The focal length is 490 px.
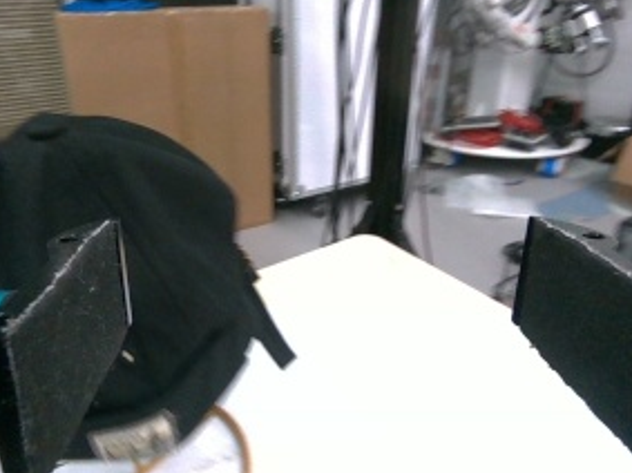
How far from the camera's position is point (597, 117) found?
3.161 meters

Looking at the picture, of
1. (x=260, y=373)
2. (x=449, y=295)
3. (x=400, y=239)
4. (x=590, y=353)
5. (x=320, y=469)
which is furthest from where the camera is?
(x=400, y=239)

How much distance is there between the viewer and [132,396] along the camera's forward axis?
8.89 inches

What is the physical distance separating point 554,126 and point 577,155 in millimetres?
295

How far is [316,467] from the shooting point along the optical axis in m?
0.356

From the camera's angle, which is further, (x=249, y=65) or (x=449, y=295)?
(x=249, y=65)

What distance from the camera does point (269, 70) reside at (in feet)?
6.477

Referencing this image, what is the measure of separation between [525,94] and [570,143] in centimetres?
39.2

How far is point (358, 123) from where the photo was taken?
59.04 inches

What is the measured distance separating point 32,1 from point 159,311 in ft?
7.886

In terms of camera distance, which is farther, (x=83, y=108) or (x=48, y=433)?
(x=83, y=108)

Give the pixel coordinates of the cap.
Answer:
[54, 201]

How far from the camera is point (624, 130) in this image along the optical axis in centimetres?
292.9

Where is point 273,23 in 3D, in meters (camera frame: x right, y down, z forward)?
(-0.172, -0.849, 1.899)

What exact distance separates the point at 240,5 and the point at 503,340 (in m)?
1.887

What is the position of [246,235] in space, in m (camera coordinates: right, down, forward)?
(-0.300, -0.005, 2.062)

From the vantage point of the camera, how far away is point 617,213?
2395 mm

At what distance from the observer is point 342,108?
48.70 inches
